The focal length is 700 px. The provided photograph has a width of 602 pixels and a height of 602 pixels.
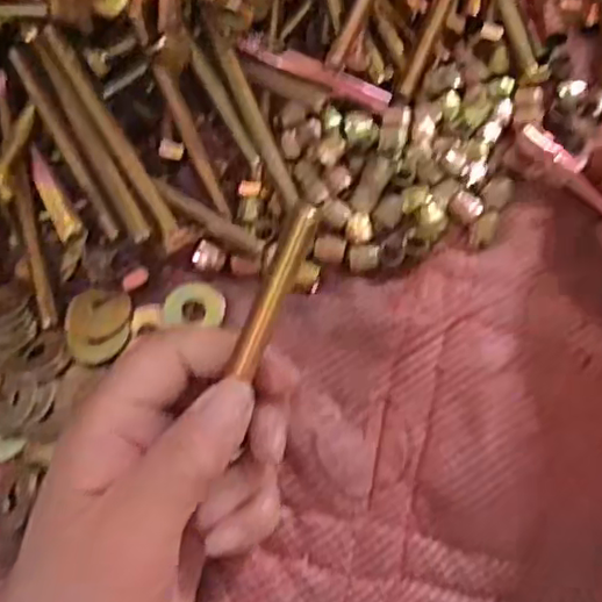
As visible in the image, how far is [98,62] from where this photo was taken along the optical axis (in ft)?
0.946

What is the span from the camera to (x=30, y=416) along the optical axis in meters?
0.276

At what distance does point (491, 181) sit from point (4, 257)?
0.210 m

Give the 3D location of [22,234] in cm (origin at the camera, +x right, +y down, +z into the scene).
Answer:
(-11.3, -2.8, 29.1)

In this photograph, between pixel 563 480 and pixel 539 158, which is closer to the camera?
pixel 563 480

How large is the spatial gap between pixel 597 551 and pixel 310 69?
23.5cm

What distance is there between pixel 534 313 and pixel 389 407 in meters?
0.072

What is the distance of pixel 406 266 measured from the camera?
29.7cm

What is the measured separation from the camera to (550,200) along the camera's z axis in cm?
30.7

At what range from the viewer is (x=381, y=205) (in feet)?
1.001

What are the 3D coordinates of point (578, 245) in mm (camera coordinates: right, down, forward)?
(123, -25, 304)

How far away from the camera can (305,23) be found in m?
0.341

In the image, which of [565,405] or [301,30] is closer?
[565,405]

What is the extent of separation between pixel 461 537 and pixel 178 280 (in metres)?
0.151

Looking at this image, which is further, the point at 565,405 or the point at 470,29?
the point at 470,29

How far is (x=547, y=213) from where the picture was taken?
30.0 cm

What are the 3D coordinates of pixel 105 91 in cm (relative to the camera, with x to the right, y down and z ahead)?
(-8.2, -8.9, 29.2)

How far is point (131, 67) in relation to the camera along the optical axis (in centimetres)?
29.7

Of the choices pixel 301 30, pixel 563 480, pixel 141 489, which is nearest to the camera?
pixel 141 489

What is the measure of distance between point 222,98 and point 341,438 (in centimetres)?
15.2

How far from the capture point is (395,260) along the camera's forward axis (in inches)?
11.66

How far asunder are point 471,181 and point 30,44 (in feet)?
0.642

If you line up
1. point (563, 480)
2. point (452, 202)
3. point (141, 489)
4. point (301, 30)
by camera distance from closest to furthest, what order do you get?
point (141, 489)
point (563, 480)
point (452, 202)
point (301, 30)
